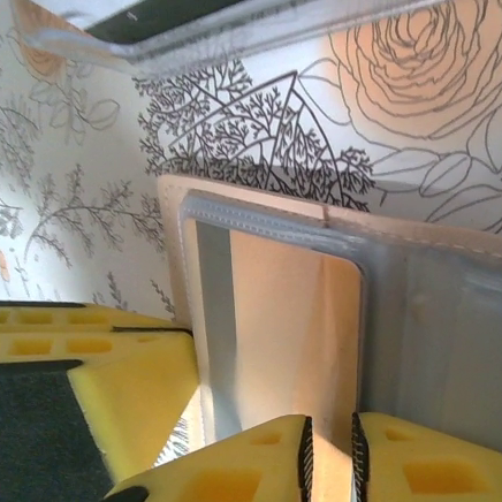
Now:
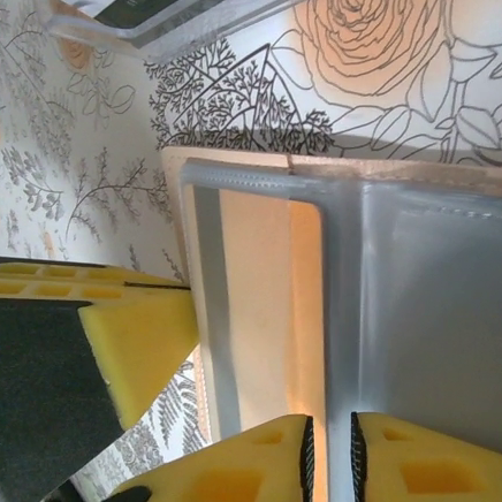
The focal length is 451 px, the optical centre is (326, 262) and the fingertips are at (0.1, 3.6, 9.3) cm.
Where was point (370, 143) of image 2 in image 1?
[419, 188]
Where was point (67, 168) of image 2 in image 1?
[28, 183]
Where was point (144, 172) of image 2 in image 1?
[129, 195]
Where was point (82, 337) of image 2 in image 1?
[72, 404]
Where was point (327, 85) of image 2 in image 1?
[368, 123]
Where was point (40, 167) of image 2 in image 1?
out of view
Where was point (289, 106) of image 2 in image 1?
[319, 141]
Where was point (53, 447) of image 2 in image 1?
out of view
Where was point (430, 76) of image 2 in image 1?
[497, 124]
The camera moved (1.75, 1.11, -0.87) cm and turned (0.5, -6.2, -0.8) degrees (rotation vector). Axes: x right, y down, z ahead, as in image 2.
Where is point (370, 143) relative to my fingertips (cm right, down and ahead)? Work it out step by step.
In image 1: (419, 188)
Lens distortion: small
Corrected for the turn = (419, 188) rotated by (-0.5, 6.2, 0.8) degrees = (472, 192)
Disparity in x = 472 - 370 = 102 px
Pixels from centre = 472 - 326 = 146 px
Depth = (focal length × move right - pixels from centre × move ahead) / disparity = (451 × 1.75 - 146 × (-0.87)) / 102 = (789.25 - (-127.02)) / 102 = 916.27 / 102 = 9.0 cm
Right of the camera = (x - centre x) × depth / focal length = (370 - 326) × 9.0 / 451 = 0.9 cm
Down from the camera = (y - centre y) × depth / focal length = (143 - 262) × 9.0 / 451 = -2.4 cm
Offset = (right, down, depth) - fingertips = (0.9, -2.4, 9.0) - (0.1, 3.6, 9.3) = (0.8, -6.0, -0.3) cm
Would the fingertips close on that exact spot? no
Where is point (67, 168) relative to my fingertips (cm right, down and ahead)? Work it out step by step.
In image 1: (28, 183)
Lens distortion: small
Corrected for the turn = (28, 183) rotated by (-0.5, 6.2, 0.8) degrees = (95, 188)
Disparity in x = 95 - 67 = 28 px
Pixels from centre = 95 - 326 = -231 px
Depth = (focal length × move right - pixels from centre × move ahead) / disparity = (451 × 1.75 - (-231) × (-0.87)) / 28 = (789.25 - 200.97) / 28 = 588.28 / 28 = 21.0 cm
Right of the camera = (x - centre x) × depth / focal length = (67 - 326) × 21.0 / 451 = -12.1 cm
Down from the camera = (y - centre y) × depth / focal length = (168 - 262) × 21.0 / 451 = -4.4 cm
Offset = (right, down, depth) - fingertips = (-12.1, -4.4, 21.0) - (0.1, 3.6, 9.3) = (-12.2, -8.0, 11.7) cm
Would the fingertips close on that exact spot? no
